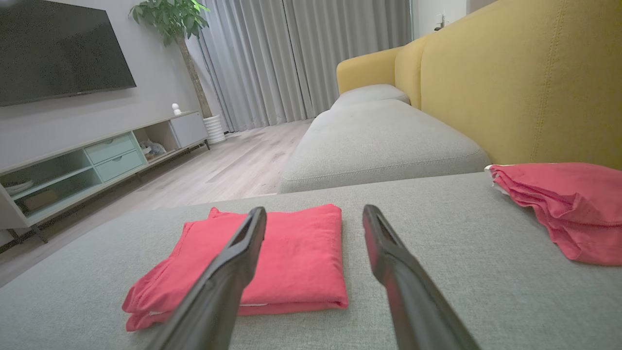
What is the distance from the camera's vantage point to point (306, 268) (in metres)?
0.213

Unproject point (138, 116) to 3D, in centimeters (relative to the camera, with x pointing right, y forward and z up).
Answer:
(-180.4, 245.0, 80.7)

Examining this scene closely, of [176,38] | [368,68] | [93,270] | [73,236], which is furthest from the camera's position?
[176,38]

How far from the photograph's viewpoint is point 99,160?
1789mm

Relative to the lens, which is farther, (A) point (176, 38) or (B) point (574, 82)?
(A) point (176, 38)

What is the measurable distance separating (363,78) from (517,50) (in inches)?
90.61

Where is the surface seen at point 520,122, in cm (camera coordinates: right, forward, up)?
(43.7, 48.5, 15.1)

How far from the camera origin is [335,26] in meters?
3.077

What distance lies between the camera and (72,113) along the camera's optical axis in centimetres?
187.7

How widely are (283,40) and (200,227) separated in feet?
12.054

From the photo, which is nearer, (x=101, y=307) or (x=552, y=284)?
(x=552, y=284)

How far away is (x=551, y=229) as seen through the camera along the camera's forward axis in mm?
227

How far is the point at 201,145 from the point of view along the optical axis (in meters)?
3.262

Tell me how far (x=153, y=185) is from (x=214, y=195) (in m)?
0.907

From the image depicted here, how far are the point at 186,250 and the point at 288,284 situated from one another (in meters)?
0.147

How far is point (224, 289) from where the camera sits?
0.226 ft

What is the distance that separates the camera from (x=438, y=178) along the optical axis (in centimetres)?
41.0
